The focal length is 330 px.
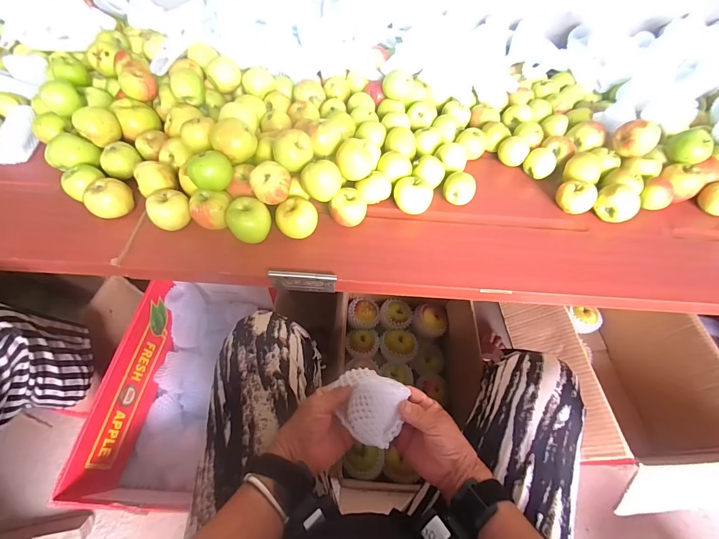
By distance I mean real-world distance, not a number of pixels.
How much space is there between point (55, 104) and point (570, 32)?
3.888 ft

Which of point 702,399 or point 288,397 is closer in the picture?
point 288,397

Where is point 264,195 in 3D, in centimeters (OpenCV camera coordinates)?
(-14.4, -11.3, 49.7)

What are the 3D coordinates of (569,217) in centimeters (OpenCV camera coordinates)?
(39.4, -9.9, 61.7)

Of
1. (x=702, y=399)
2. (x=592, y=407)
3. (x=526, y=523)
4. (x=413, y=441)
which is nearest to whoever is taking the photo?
(x=526, y=523)

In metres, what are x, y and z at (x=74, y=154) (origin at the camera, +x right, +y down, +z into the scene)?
(-0.482, -0.194, 0.557)

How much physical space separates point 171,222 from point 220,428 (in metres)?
0.33

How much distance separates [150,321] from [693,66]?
1337mm

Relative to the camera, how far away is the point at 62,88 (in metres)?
0.57

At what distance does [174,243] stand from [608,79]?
1.02m

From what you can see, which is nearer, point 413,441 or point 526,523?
point 526,523

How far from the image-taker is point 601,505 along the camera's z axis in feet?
2.28

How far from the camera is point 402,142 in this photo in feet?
2.05

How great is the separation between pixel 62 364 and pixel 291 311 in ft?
1.22

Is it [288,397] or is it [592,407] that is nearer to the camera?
[288,397]

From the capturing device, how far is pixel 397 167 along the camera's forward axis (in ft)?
1.92

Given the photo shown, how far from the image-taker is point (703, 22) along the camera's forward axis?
0.85m

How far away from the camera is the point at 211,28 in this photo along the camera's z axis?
0.75m

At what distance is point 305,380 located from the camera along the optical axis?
17.05 inches

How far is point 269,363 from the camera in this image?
398 mm

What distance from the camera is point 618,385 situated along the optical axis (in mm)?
862

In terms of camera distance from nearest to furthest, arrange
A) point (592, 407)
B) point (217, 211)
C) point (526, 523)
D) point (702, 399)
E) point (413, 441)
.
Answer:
point (526, 523) → point (413, 441) → point (217, 211) → point (592, 407) → point (702, 399)

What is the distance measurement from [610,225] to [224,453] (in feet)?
2.34
